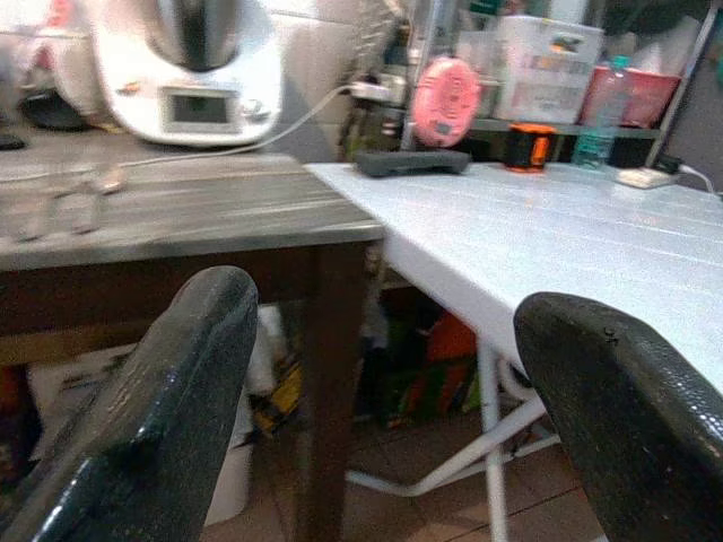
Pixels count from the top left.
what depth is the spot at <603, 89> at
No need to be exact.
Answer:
95 centimetres
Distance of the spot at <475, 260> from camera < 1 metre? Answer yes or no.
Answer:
yes
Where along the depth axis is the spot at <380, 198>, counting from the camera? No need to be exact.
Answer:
62 centimetres
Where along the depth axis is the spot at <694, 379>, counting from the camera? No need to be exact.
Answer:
6 centimetres
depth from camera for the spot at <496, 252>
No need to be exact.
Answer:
46 centimetres
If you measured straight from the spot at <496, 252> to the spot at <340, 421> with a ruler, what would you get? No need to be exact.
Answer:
33 centimetres
